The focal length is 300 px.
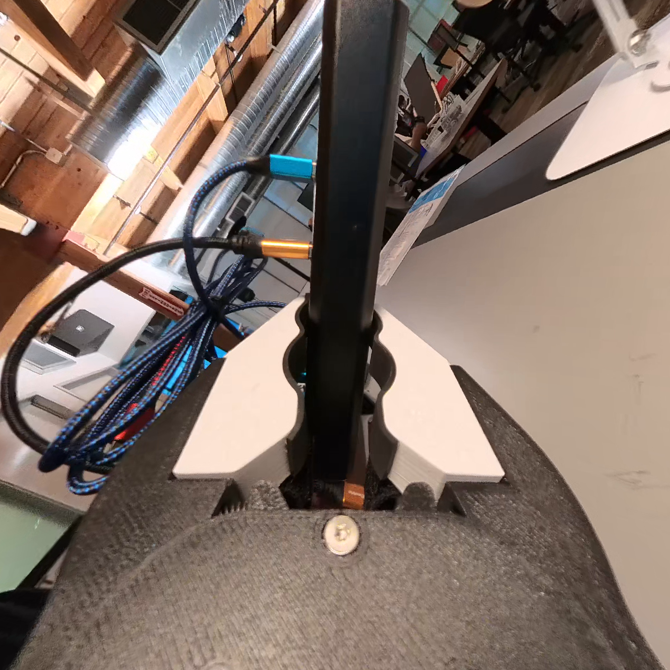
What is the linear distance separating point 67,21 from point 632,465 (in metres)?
3.907

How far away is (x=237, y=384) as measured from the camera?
8.7 cm

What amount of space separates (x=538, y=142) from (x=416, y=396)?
443 millimetres

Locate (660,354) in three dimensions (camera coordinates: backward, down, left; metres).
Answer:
(-0.138, 0.009, -0.154)

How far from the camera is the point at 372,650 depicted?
0.132 ft

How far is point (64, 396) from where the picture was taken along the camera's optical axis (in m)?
2.968

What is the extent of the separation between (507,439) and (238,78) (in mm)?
6185

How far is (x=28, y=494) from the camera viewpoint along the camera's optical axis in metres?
1.929

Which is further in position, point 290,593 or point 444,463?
point 444,463

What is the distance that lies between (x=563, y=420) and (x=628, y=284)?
89 millimetres

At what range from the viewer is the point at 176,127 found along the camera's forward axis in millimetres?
3818

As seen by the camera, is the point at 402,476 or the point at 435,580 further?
the point at 402,476

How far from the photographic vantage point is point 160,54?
2.017m

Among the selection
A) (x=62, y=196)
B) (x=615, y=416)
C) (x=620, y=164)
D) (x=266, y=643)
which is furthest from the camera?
(x=62, y=196)

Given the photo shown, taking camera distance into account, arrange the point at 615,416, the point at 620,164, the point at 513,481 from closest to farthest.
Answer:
the point at 513,481
the point at 615,416
the point at 620,164

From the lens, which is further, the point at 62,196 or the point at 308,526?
the point at 62,196

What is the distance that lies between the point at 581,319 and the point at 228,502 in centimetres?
21.8

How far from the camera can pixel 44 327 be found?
3588 millimetres

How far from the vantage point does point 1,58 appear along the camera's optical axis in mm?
2075

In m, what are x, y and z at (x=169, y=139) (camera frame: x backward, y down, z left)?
(-3.829, -2.504, 2.095)

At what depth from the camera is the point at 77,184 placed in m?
2.653

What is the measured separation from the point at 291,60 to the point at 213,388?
6.139m

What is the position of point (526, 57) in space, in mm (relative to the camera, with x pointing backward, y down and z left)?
(-3686, -3566, -2463)
